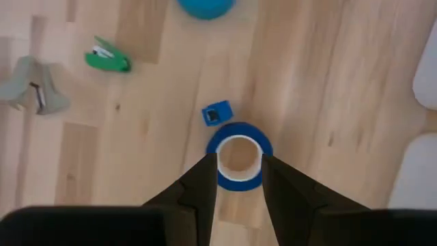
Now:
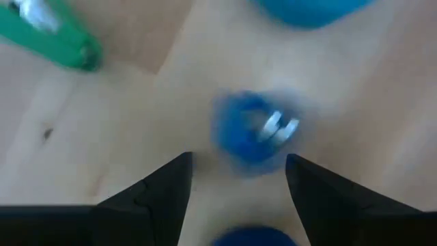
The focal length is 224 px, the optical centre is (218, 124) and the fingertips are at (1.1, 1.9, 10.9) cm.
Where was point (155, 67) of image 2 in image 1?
[155, 57]
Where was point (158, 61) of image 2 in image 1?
[155, 56]
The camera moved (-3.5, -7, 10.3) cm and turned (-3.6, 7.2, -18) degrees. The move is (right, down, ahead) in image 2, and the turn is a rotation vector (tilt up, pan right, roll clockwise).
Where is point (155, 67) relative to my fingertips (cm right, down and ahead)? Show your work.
Match in image 1: (155, 57)
Lens distortion: small
Corrected for the turn = (155, 57) rotated by (3.6, -7.2, 18) degrees = (150, 17)
Parallax in y = 17 - 67 = -50 px
Pixels from centre = 17 - 124 = -107 px
Depth = (focal length × move down - pixels from centre × move ahead) / parallax = (224 × (-7) - (-107) × 10.3) / (-50) = (-1568 - (-1102.1)) / (-50) = -465.9 / (-50) = 9.3 cm
Right of the camera = (x - centre x) × depth / focal length = (155 - 218) × 9.3 / 224 = -2.6 cm
Down from the camera = (y - centre y) × depth / focal length = (67 - 124) × 9.3 / 224 = -2.4 cm
Offset = (right, down, depth) - fingertips = (-2.6, -2.4, 9.3) - (1.1, 1.9, 10.9) = (-3.7, -4.3, -1.6) cm
If I closed now, would that point be between the fingertips? no
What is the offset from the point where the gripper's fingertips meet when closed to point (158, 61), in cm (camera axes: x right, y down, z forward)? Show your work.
Match in image 1: (155, 56)
Lens distortion: small
Corrected for the turn = (155, 56) rotated by (3.6, -7.2, 18) degrees = (150, 16)
Parallax in y = 16 - 61 = -45 px
Pixels from centre = 16 - 124 = -108 px
Depth = (focal length × move down - pixels from centre × move ahead) / parallax = (224 × (-7) - (-108) × 10.3) / (-45) = (-1568 - (-1112.4)) / (-45) = -455.6 / (-45) = 10.1 cm
Right of the camera = (x - centre x) × depth / focal length = (158 - 218) × 10.1 / 224 = -2.7 cm
Down from the camera = (y - centre y) × depth / focal length = (61 - 124) × 10.1 / 224 = -2.8 cm
Offset = (right, down, depth) - fingertips = (-2.7, -2.8, 10.1) - (1.1, 1.9, 10.9) = (-3.8, -4.7, -0.8) cm
If I closed now, would that point be between the fingertips? no
